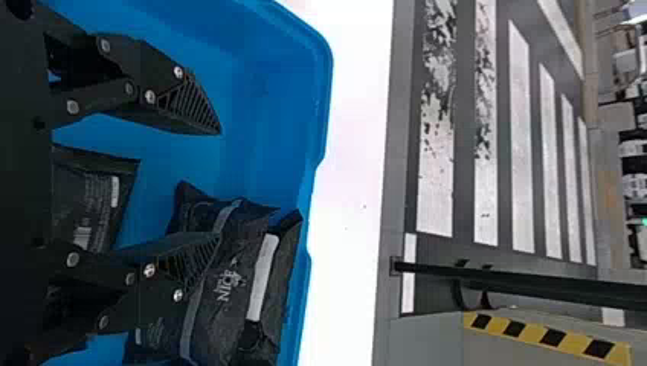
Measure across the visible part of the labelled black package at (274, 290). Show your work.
Actual size ≈ 2.7 cm
Edges: (254, 285), (287, 293)
Apparent size = √((287 - 254)² + (293 - 285)²) = 34 px
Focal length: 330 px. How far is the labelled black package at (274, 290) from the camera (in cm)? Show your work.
Depth = focal length × actual size / apparent size = 330 × 2.7 / 34 = 26.2 cm
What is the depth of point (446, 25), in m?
2.357
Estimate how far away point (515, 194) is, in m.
2.951
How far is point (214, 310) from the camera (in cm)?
23.4
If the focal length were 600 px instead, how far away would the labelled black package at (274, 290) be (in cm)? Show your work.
Depth = focal length × actual size / apparent size = 600 × 2.7 / 34 = 47.6 cm
